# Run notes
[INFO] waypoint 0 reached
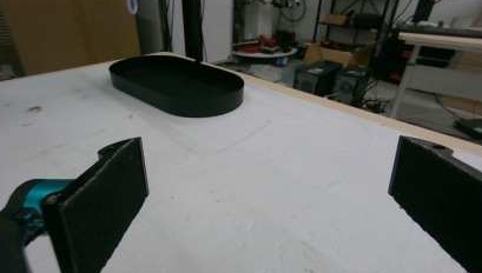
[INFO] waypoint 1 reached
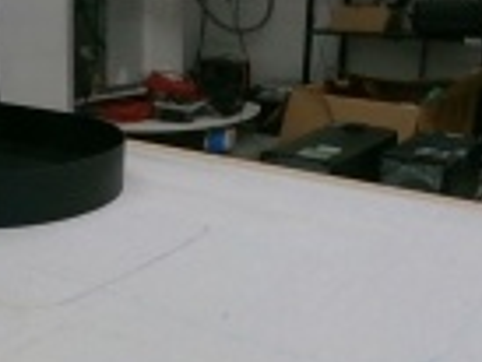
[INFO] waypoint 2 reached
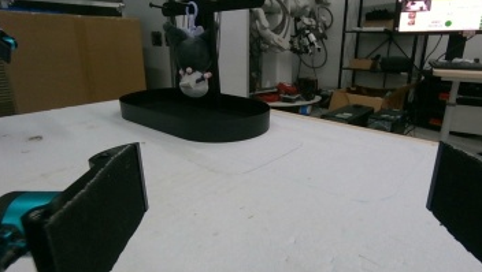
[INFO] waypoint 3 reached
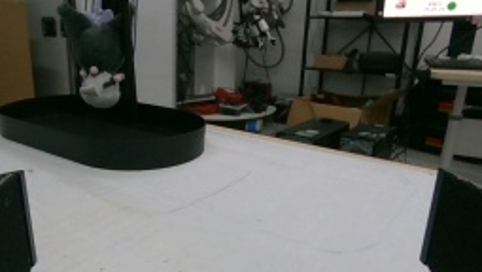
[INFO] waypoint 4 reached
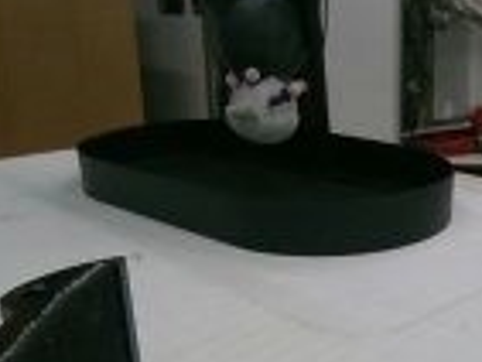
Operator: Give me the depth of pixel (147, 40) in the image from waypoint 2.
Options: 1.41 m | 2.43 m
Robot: 2.43 m
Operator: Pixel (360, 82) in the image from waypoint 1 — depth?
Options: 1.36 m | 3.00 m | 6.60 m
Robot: 3.00 m
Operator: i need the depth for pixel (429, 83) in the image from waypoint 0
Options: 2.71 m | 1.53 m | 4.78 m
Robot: 1.53 m
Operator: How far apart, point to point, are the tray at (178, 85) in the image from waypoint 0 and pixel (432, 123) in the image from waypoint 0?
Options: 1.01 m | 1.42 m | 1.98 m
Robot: 1.98 m
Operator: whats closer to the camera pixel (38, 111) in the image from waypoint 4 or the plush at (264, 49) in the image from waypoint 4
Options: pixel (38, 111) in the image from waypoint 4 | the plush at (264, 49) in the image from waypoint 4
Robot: the plush at (264, 49) in the image from waypoint 4
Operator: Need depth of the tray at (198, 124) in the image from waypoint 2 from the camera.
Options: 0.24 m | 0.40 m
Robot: 0.40 m
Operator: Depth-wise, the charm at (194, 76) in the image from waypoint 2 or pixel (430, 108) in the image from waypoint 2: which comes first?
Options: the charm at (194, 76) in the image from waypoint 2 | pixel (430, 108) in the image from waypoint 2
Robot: the charm at (194, 76) in the image from waypoint 2
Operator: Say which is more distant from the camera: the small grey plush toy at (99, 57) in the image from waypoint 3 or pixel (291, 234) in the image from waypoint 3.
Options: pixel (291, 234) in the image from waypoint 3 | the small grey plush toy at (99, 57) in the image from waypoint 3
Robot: the small grey plush toy at (99, 57) in the image from waypoint 3
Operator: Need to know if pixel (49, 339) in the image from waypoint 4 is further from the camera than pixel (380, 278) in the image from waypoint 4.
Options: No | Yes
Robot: No
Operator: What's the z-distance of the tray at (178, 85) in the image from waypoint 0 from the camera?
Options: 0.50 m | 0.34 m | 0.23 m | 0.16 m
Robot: 0.50 m
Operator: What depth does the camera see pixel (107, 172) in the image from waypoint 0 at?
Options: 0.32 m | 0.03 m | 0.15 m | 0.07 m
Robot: 0.07 m
